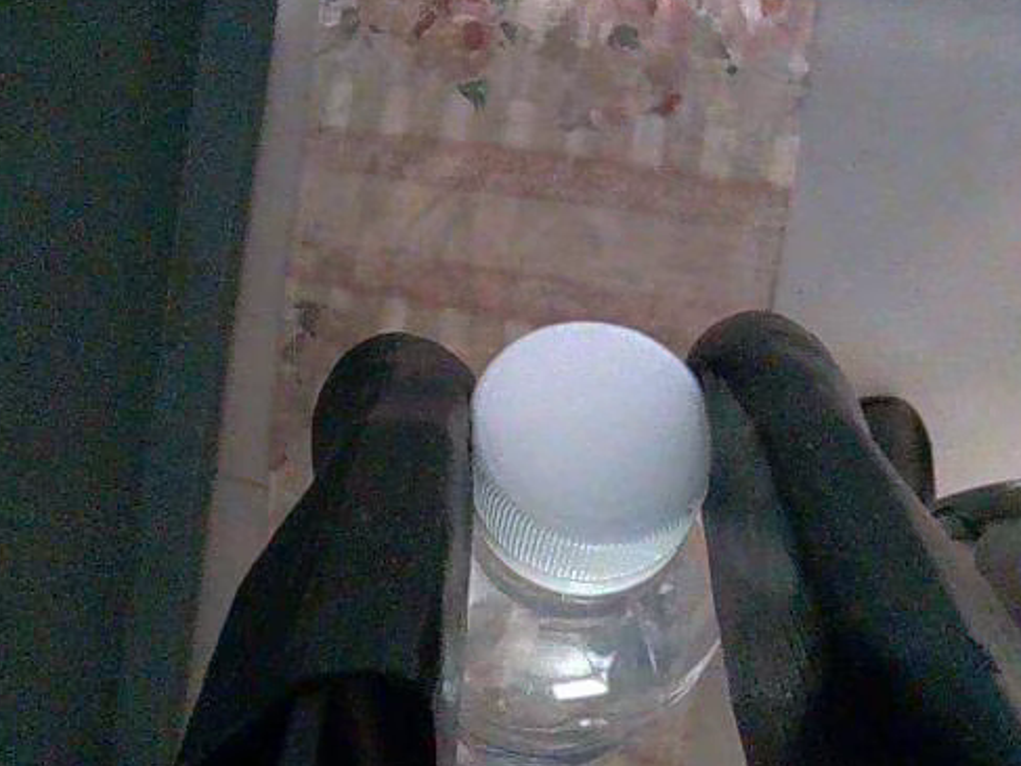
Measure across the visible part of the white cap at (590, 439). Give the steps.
True size ≈ 3.0 cm
Edge pixels: (590, 324), (590, 594)
Size in the image = 594 - 324 = 270 px
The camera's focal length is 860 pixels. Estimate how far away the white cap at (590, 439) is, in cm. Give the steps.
Distance = focal length · true size / size in the image = 860 · 3.0 / 270 = 9.6 cm
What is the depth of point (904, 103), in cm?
61.7
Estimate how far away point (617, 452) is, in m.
0.091
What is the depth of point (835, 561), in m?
0.063
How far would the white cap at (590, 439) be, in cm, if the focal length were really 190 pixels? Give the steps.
Distance = focal length · true size / size in the image = 190 · 3.0 / 270 = 2.1 cm
